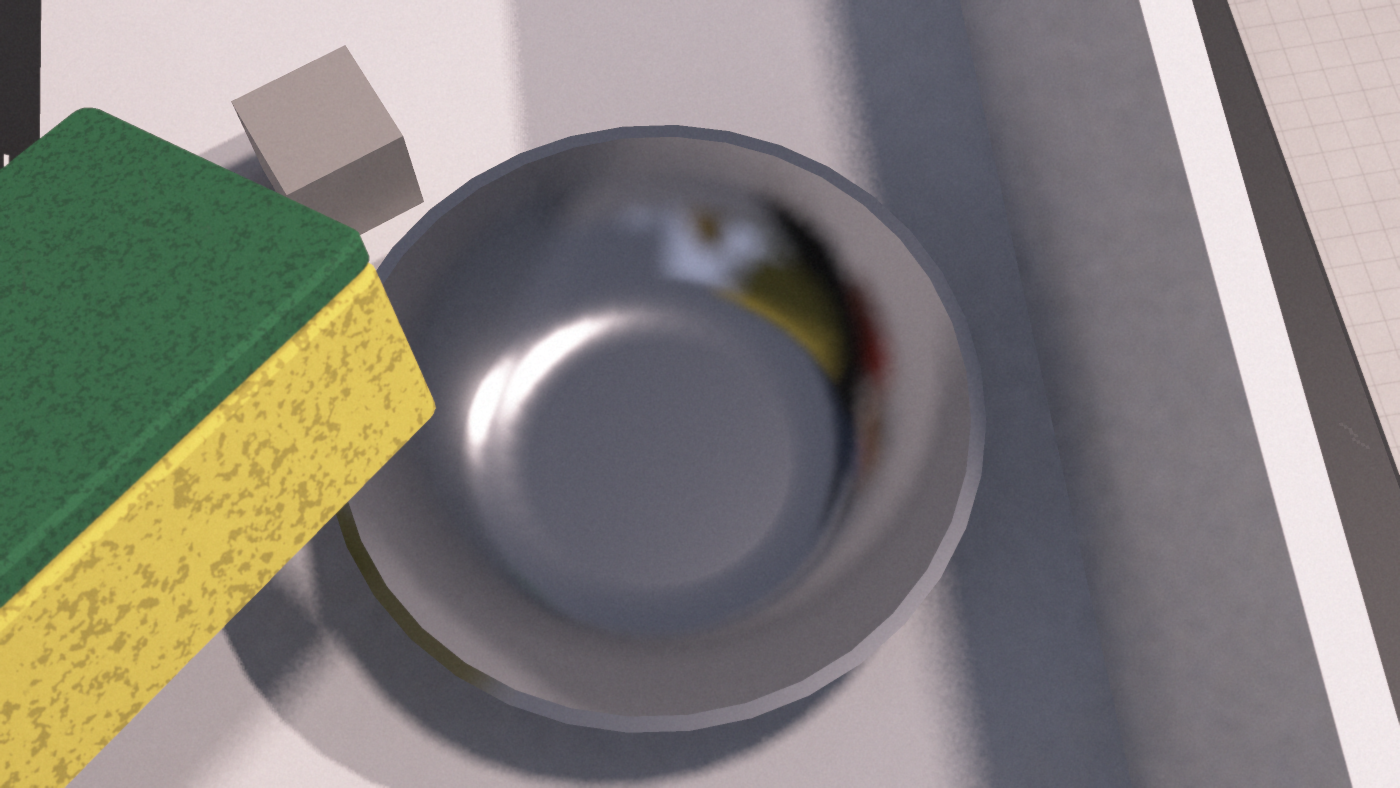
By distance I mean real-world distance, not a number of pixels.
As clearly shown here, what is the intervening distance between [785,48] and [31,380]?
228mm

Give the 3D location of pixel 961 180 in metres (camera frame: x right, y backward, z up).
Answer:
(0.061, -0.408, 0.050)

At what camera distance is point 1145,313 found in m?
0.303

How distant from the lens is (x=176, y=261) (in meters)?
0.255

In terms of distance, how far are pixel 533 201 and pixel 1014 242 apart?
0.110 meters

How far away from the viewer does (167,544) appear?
0.244 meters

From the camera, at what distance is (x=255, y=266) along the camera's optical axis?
251 millimetres

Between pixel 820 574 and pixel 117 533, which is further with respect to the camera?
pixel 820 574

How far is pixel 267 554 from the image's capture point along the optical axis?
261 millimetres

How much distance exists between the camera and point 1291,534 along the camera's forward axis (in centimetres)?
24.8

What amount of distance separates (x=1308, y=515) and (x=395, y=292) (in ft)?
0.634

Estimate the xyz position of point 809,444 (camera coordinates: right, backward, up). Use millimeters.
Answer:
(24, -377, -11)

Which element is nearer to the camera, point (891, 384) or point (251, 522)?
point (251, 522)

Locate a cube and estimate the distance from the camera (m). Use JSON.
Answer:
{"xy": [331, 143], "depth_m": 0.382}

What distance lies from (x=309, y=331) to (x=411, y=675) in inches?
5.10

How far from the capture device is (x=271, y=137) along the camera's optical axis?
38.3cm

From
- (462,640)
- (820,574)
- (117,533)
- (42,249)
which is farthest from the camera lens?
(820,574)

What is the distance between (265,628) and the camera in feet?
1.203
